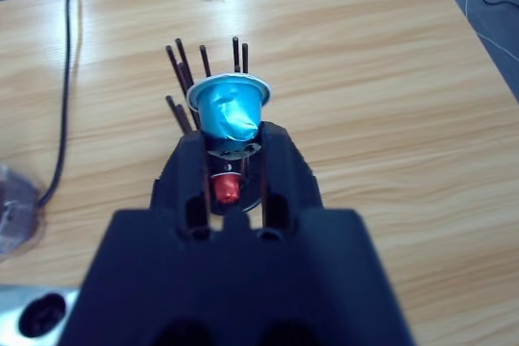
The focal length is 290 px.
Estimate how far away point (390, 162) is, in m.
0.35
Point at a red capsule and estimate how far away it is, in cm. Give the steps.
Position in the image: (225, 183)
Edges: (226, 173), (226, 203)
Size in the image = 203 − 173 = 30 px
Physical size ≈ 3.1 cm
Depth = focal length × physical size / size in the image = 290 × 3.1 / 30 = 30.0 cm
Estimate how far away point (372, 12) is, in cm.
43.4
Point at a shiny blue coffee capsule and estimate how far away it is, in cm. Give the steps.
Position in the image: (228, 101)
Edges: (213, 139), (236, 73)
Size in the image = √((236 − 213)² + (139 − 73)²) = 70 px
Physical size ≈ 2.8 cm
Depth = focal length × physical size / size in the image = 290 × 2.8 / 70 = 11.6 cm
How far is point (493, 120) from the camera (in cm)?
36.4
